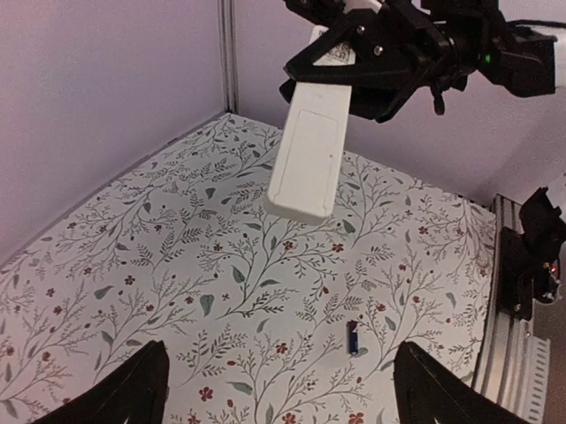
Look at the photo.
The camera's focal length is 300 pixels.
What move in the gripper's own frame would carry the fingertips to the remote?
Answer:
Right: 15 mm, up: 45 mm, forward: 94 mm
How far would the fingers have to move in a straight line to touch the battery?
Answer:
Approximately 282 mm
